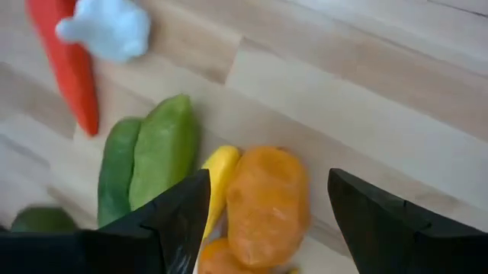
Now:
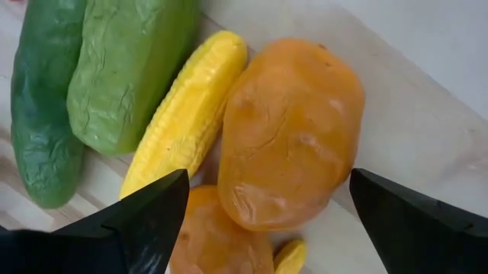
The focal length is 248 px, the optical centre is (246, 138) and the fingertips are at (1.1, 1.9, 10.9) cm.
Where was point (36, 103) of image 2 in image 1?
[112, 200]
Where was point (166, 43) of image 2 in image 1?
[180, 157]
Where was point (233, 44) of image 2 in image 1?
[228, 152]
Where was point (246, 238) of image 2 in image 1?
[249, 272]
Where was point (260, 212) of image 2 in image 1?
[255, 256]
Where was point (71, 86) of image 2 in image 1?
[130, 188]
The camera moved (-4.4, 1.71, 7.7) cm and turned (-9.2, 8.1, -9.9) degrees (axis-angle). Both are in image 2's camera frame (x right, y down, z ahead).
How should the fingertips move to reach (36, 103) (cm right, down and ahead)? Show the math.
Same point in image 1: (112, 200)
Lens distortion: small
With the camera's turn undone = (112, 200) rotated by (9.2, -8.1, 9.9) degrees = (60, 134)
Shift in y = 134 - 103 = 31 px
Pixels from centre = 134 - 138 = -4 px
Depth = (focal length · move down - pixels from centre · move ahead) / shift = (248 · 1.71 - (-4) · 7.7) / 31 = (424.08 - (-30.8)) / 31 = 454.88 / 31 = 14.7 cm
Right of the camera ≈ -12.6 cm
Down from the camera ≈ -2.1 cm
From the fingertips = (right, down, depth) - fingertips = (-12.6, -2.1, 14.7) - (1.1, 1.9, 10.9) = (-13.7, -4.0, 3.8) cm
Between the fingers? no
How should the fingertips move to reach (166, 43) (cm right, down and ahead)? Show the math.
Same point in image 1: (180, 157)
Lens distortion: small
With the camera's turn undone = (180, 157) rotated by (9.2, -8.1, 9.9) degrees = (142, 102)
Shift in y = 102 - 43 = 59 px
Pixels from centre = 102 - 138 = -36 px
Depth = (focal length · move down - pixels from centre · move ahead) / shift = (248 · 1.71 - (-36) · 7.7) / 59 = (424.08 - (-277.2)) / 59 = 701.28 / 59 = 11.9 cm
Right of the camera = (x - centre x) · depth / focal length = (166 - 246) · 11.9 / 248 = -3.8 cm
Down from the camera = (y - centre y) · depth / focal length = (43 - 138) · 11.9 / 248 = -4.6 cm
From the fingertips = (right, down, depth) - fingertips = (-3.8, -4.6, 11.9) - (1.1, 1.9, 10.9) = (-4.9, -6.5, 1.0) cm
Between the fingers? no
